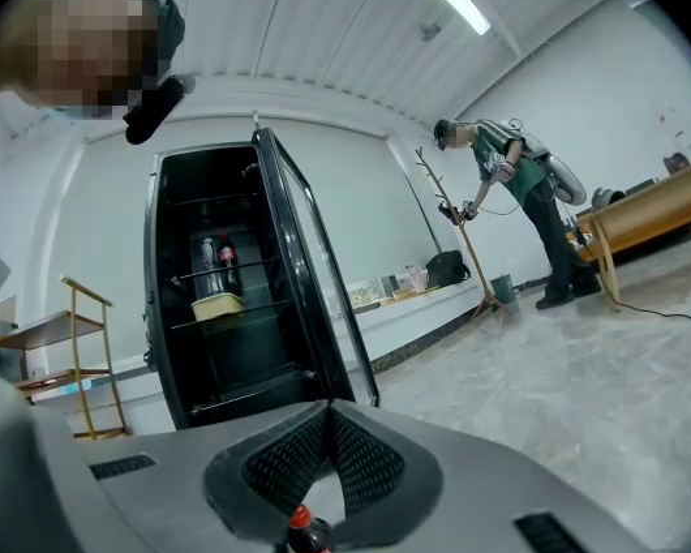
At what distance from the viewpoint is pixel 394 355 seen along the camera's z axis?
115.5cm

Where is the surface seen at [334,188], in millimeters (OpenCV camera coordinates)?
(-92, -794, 1712)

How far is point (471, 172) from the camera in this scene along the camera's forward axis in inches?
100.66

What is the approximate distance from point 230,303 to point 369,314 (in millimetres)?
872

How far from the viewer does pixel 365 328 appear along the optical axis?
1.120 m

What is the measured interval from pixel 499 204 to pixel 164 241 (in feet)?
11.055

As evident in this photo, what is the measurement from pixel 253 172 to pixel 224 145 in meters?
0.143

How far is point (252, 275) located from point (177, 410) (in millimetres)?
537

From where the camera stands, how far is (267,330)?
68.2 centimetres

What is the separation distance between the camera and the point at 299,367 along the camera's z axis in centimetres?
55.5

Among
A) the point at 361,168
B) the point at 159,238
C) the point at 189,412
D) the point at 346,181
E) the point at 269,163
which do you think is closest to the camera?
the point at 189,412

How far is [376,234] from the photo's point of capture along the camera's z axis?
1756 millimetres

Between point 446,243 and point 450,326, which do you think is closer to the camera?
point 450,326

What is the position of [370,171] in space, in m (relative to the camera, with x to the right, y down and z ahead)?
(0.287, -1.161, 2.068)

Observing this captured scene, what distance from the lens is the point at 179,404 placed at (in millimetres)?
269

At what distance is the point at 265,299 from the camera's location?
71.6 cm

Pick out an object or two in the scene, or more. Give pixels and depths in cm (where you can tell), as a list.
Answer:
- metal rack [56, 354]
- bottle [309, 538]
- black fridge [227, 314]: 40.2 cm

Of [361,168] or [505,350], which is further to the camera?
[361,168]
